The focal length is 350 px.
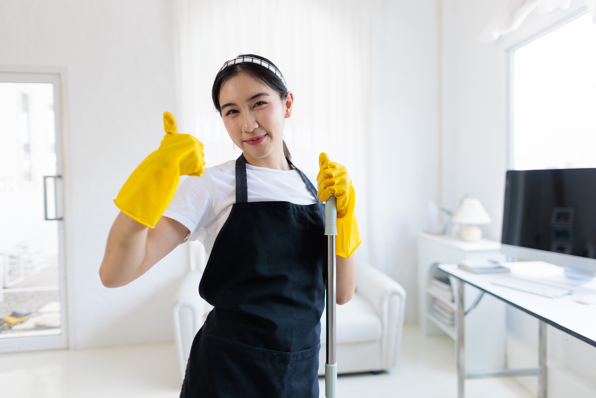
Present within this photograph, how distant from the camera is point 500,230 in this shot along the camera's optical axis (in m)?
2.47

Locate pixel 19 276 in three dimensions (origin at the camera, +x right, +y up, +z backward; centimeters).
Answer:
(-219, -61, -277)

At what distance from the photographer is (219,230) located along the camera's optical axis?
0.88m

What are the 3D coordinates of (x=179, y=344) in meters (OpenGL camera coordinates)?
(-0.69, -0.85, -2.06)

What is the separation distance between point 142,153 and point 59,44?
1.01 metres

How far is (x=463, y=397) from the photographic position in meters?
1.90

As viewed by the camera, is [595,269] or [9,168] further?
[9,168]

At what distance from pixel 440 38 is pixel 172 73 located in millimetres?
2235

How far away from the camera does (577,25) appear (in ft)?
6.19

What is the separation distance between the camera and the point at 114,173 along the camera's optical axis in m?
2.74

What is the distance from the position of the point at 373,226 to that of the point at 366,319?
37.8 inches

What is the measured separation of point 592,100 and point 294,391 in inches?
80.7

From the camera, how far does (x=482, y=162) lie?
2656 mm

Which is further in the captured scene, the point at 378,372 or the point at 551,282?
the point at 378,372

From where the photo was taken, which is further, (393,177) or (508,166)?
(393,177)

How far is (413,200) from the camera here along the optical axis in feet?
10.0

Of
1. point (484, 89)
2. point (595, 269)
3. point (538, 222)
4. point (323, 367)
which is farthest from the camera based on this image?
point (484, 89)

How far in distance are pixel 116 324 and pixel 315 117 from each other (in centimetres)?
229

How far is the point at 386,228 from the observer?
10.0ft

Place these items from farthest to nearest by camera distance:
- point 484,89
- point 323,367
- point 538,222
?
point 484,89, point 323,367, point 538,222

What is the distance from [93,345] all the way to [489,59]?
3.70 meters

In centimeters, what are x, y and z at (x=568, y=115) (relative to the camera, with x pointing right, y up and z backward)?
(151, 46, -196)

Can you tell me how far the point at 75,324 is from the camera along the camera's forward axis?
276 cm
